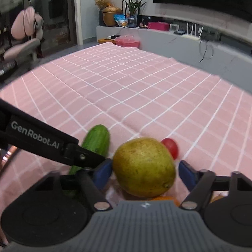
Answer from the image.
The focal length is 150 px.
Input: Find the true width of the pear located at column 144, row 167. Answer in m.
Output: I'd say 0.05 m.
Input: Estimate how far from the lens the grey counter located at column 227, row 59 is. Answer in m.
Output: Close to 1.19 m.
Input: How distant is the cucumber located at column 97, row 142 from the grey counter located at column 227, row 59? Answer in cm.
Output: roughly 149 cm
